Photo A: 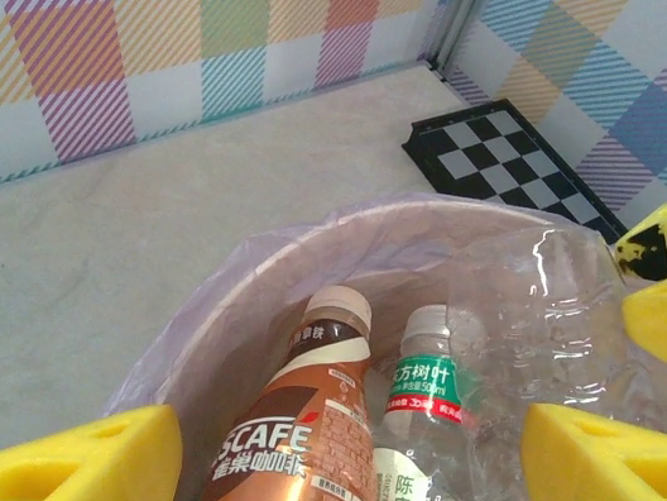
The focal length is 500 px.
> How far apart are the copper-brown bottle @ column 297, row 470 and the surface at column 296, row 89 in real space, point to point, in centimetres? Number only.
62.7
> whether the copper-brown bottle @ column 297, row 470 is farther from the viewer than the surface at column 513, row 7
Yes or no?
no
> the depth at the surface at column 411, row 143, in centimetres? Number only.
65.5
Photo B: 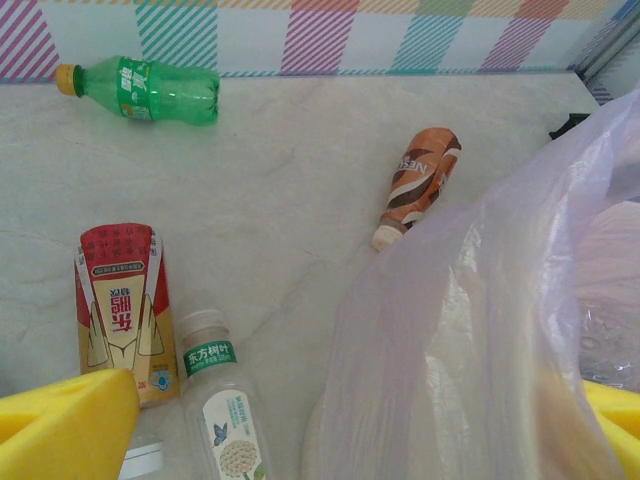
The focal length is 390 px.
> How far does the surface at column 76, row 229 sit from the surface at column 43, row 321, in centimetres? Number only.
8.9
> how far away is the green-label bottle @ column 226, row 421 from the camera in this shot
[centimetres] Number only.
27.0
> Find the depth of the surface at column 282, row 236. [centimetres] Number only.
41.6
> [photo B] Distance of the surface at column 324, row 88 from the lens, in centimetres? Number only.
53.4
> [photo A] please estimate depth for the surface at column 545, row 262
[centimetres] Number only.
17.9
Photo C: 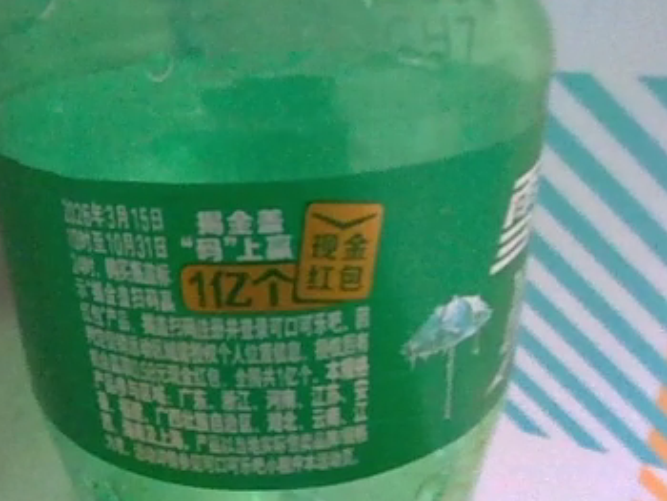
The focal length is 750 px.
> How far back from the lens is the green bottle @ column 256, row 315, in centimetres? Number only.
6.5
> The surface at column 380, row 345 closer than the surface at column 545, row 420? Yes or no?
yes
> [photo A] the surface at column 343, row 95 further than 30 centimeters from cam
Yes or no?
yes
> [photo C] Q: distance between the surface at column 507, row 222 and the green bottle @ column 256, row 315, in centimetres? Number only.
2.6
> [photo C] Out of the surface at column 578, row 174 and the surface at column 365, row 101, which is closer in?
surface at column 365, row 101
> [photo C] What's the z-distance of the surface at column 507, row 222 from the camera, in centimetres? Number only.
7.4
